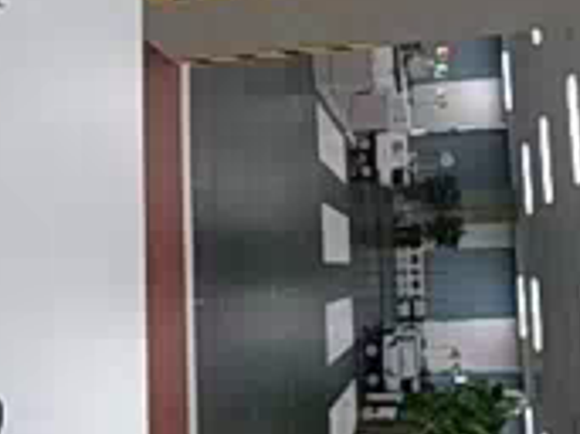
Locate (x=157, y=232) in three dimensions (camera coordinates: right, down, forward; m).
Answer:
(-0.498, 0.056, 2.792)

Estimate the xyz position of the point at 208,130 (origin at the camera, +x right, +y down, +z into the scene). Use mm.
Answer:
(-385, -412, 3500)

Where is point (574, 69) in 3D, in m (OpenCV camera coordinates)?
(3.250, -1.684, 8.311)

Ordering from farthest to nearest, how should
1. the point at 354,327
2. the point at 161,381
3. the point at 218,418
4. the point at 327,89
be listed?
the point at 354,327 > the point at 327,89 > the point at 218,418 > the point at 161,381

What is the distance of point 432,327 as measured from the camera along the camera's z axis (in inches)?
412.17

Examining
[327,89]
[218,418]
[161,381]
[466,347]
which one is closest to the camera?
[161,381]

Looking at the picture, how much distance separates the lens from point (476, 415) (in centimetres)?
897.6

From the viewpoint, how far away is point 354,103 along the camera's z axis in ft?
27.976

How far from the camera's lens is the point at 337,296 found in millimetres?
7532

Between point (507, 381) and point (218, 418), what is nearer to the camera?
point (218, 418)

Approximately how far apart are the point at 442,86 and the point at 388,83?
2.657 m

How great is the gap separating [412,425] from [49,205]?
8.732 metres

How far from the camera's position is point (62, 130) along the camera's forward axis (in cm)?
45.9

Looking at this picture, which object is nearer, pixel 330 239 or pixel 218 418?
pixel 218 418

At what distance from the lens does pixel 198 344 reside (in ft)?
10.465

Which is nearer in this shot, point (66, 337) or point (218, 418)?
point (66, 337)

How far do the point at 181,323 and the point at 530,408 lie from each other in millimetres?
8414

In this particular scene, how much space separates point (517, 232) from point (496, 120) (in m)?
1.606

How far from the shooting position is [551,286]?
9.219 meters

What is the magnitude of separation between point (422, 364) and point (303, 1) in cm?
810.0

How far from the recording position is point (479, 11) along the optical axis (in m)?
2.560

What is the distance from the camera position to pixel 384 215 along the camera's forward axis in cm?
1074.7

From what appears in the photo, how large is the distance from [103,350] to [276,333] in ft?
14.126
